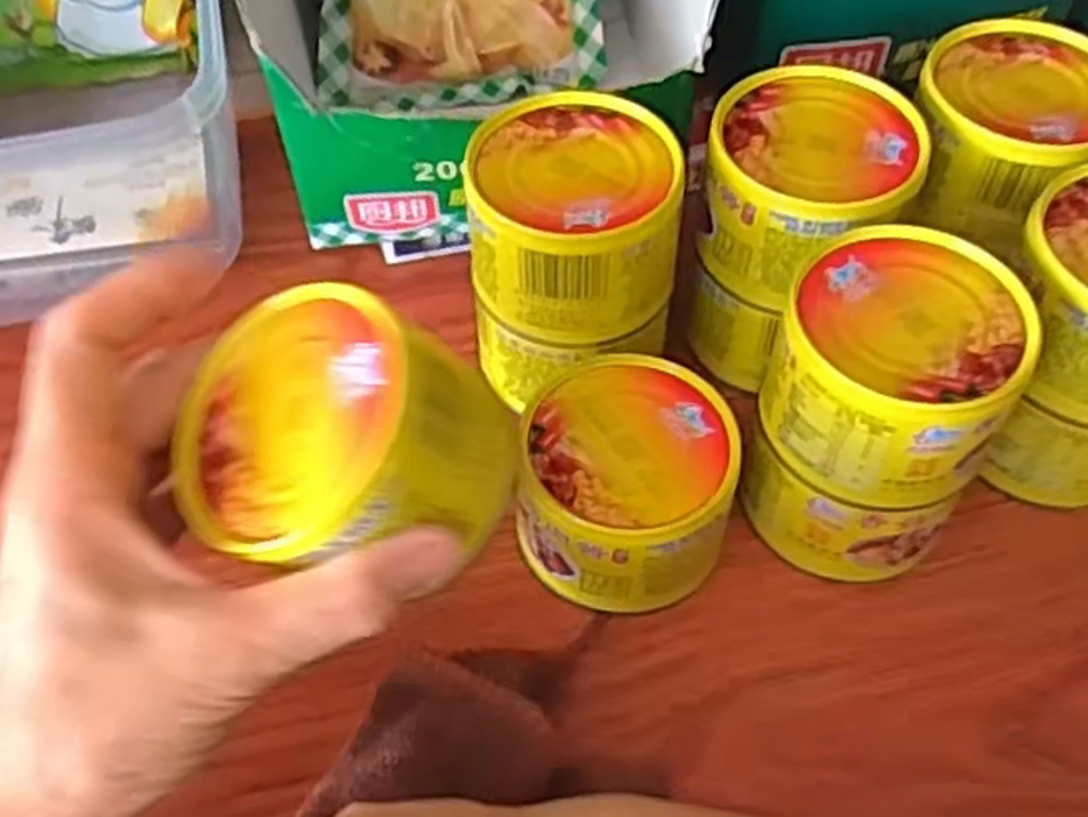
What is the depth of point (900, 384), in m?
0.299
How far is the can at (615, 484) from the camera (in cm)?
35.3
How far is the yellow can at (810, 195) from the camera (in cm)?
36.7
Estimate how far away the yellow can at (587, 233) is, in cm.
36.0
